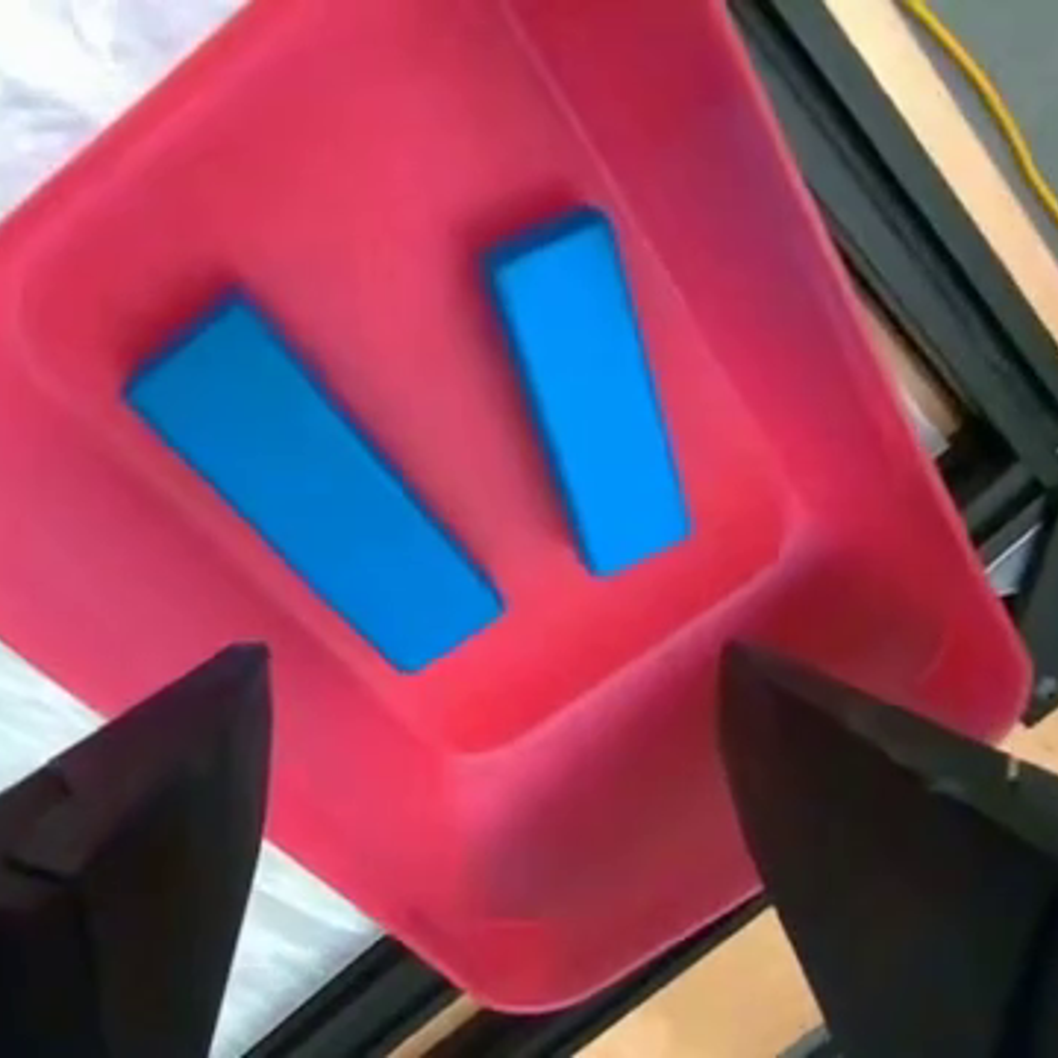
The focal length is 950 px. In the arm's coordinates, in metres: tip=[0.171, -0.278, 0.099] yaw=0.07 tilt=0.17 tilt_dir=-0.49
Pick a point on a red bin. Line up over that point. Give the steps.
Red bin: at (24, 501)
Spot straight below the gripper: (389, 412)
Gap right in the image ≈ -0.067 m
Gap up in the image ≈ -0.003 m
Image right, in the arm's axes = (cos(yaw), sin(yaw)) = (cos(0.07), sin(0.07)) = (0.998, 0.070)
Image up, in the arm's axes = (-sin(yaw), cos(yaw)) = (-0.070, 0.998)
Move = gap right × image right + gap up × image up = -0.067 × (0.998, 0.070) + (-0.003) × (-0.070, 0.998) = (-0.067, -0.008) m
Goal = tip + move = (0.171, -0.278) + (-0.067, -0.008) = (0.104, -0.286) m
Length of the move = √((-0.067)² + (-0.008)²) = 0.067 m
Lined up to begin with (within 0.02 m)? 0.067 ≥ 0.02, so no
